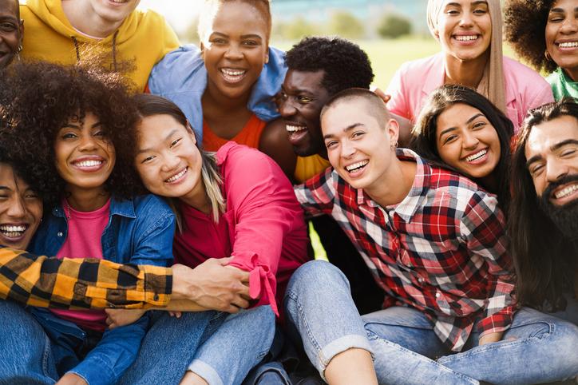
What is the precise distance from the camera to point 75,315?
3121mm

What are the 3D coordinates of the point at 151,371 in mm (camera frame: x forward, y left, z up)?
(2883, 596, -772)

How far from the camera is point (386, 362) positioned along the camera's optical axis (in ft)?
10.4

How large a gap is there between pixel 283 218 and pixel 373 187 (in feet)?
1.62

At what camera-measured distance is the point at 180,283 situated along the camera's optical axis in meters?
2.94

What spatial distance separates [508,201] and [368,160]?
0.74m

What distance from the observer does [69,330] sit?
308 centimetres

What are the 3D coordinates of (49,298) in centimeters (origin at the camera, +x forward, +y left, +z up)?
(281, 101, -45)

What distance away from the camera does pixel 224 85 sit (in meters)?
4.05

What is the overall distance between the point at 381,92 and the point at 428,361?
1741mm

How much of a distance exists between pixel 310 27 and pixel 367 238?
4044cm

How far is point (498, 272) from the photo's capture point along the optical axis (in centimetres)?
333

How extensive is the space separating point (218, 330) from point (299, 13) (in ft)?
180

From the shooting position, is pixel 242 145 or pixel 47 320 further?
pixel 242 145

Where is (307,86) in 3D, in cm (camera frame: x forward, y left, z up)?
(380, -11, 60)

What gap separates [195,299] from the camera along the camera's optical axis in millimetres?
2957

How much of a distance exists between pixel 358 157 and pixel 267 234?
2.02ft

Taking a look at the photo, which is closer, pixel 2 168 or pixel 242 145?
pixel 2 168

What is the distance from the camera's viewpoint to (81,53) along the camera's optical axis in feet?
12.0

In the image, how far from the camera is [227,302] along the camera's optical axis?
9.73 feet
